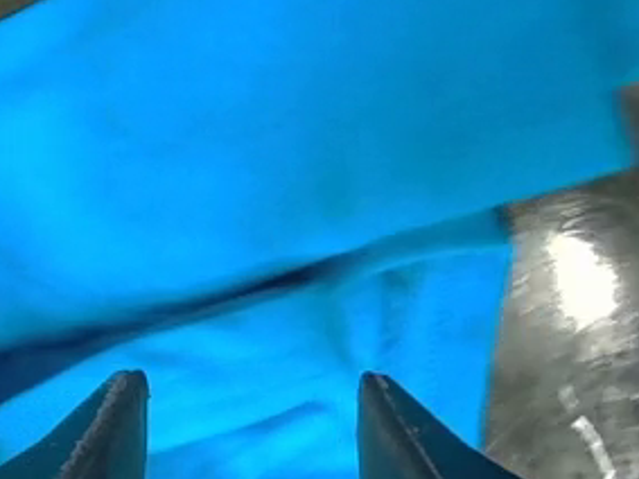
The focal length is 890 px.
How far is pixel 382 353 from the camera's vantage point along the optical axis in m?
0.21

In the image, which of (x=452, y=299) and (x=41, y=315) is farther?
(x=452, y=299)

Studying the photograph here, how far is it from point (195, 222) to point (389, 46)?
0.05m

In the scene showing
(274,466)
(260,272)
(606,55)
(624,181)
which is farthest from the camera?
(274,466)

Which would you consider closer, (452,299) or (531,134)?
(531,134)

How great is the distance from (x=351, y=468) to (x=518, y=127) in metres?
0.11

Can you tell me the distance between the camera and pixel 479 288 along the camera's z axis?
211 mm

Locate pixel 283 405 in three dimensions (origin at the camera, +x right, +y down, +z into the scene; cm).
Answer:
(-0.8, 3.6, 19.1)

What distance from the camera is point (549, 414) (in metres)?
0.22

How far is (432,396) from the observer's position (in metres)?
0.22

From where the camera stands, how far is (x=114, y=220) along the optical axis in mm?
178

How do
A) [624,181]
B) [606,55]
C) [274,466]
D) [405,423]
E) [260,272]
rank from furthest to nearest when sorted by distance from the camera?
1. [274,466]
2. [624,181]
3. [260,272]
4. [606,55]
5. [405,423]

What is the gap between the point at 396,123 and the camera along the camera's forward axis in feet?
0.51

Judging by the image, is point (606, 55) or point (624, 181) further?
point (624, 181)

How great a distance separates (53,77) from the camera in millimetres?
182

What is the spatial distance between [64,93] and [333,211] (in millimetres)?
61

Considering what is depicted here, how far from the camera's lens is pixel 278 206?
168mm

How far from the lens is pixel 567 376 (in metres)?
0.22

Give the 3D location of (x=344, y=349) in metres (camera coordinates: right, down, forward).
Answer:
(0.005, 0.023, 0.187)

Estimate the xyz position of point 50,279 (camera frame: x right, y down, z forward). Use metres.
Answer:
(-0.058, 0.009, 0.188)

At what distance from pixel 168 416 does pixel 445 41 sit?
3.81 inches

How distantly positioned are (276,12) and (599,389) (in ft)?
0.41

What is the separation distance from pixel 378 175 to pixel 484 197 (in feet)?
0.06
